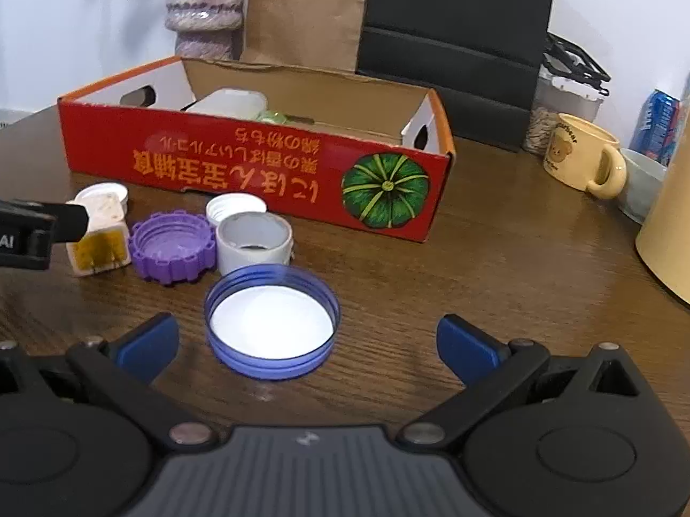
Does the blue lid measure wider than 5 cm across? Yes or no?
Yes
